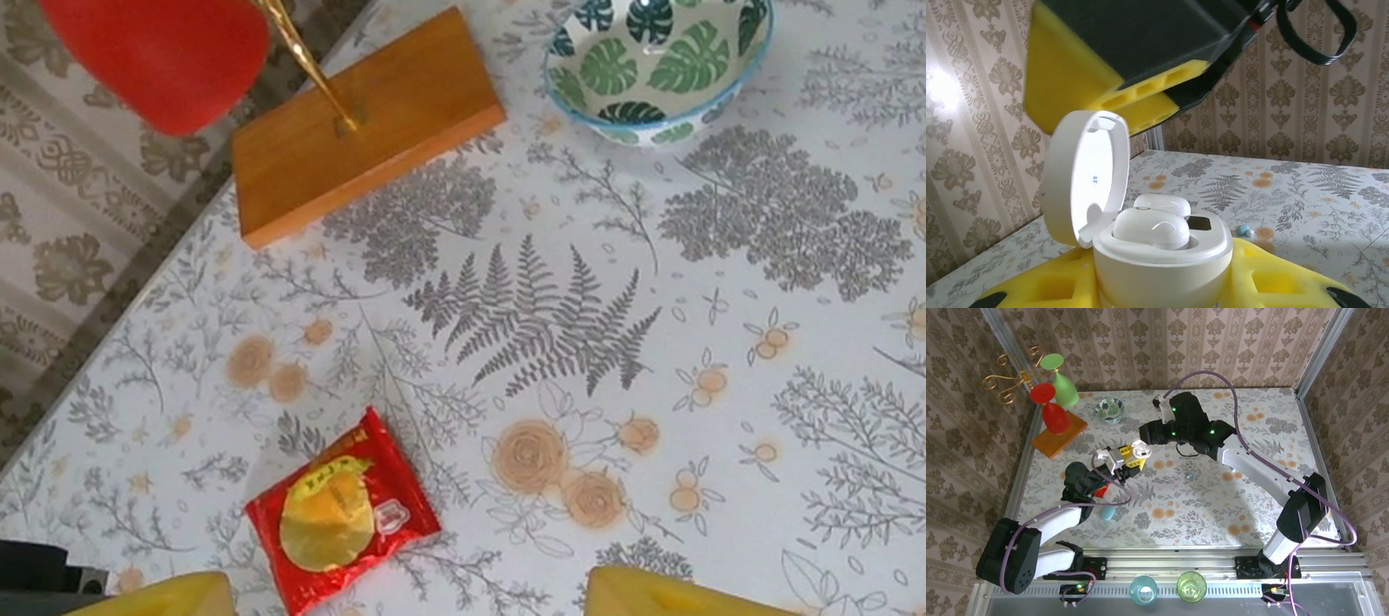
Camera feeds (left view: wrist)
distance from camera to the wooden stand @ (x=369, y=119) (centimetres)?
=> roughly 54 cm
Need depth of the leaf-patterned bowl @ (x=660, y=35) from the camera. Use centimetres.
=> roughly 44 cm
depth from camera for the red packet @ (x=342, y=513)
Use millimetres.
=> roughly 401 mm
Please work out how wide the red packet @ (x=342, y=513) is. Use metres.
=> roughly 0.07 m
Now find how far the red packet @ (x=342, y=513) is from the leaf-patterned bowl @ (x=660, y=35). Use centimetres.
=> roughly 35 cm
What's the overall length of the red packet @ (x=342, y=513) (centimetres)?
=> roughly 10 cm
